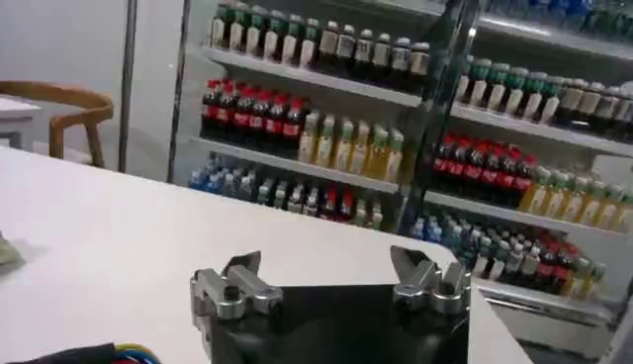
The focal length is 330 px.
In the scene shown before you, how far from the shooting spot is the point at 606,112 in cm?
127.3

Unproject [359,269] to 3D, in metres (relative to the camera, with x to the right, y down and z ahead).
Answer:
(0.060, 0.123, 0.498)

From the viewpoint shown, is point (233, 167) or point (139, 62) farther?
point (139, 62)

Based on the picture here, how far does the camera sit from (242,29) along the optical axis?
1.27 m

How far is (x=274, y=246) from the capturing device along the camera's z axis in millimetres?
508

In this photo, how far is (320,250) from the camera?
0.53 metres

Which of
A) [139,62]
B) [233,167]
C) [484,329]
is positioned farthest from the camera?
[139,62]

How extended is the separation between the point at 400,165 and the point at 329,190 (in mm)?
324

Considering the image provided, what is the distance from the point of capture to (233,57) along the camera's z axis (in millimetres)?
1280

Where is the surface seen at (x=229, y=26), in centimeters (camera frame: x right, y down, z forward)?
(-35.5, -63.6, 127.7)

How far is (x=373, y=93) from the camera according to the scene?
1.27m

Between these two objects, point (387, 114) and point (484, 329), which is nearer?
point (484, 329)

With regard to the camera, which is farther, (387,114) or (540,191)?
(387,114)

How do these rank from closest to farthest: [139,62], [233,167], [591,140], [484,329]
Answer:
[484,329] → [591,140] → [233,167] → [139,62]

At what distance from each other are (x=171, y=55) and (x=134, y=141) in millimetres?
576

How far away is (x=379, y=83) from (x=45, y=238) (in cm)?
119.3

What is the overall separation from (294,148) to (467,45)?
2.458ft

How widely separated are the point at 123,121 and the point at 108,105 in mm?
444

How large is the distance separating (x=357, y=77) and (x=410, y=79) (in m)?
0.21

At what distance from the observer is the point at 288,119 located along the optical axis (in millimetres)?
1334

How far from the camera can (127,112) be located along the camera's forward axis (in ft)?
6.38

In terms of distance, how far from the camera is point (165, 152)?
2.00 meters

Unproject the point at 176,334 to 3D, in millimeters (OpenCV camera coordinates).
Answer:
(-136, 138, 307)
